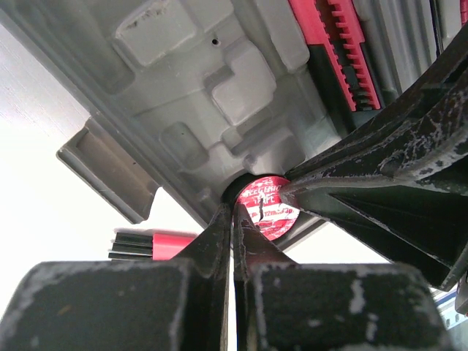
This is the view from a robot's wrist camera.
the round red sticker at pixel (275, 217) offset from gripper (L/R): right: 2.3 centimeters
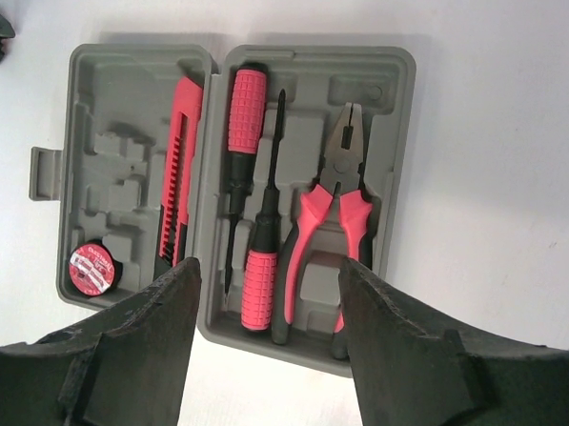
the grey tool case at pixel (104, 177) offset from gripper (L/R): left: 13.3 centimeters
